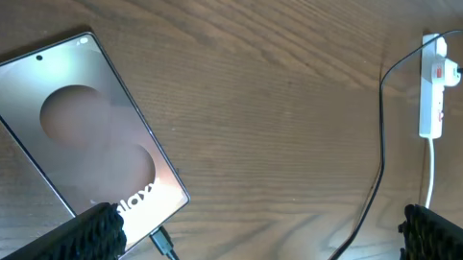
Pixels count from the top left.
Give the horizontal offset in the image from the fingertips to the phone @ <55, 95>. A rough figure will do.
Left by 15 cm.

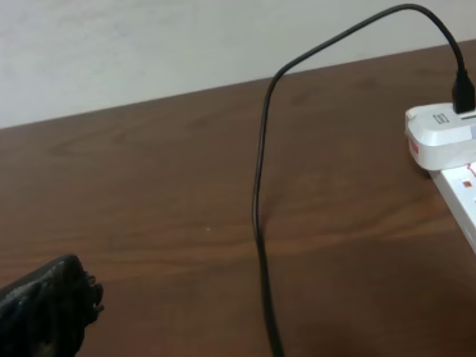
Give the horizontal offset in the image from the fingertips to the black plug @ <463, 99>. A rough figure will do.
Right by 14 cm.

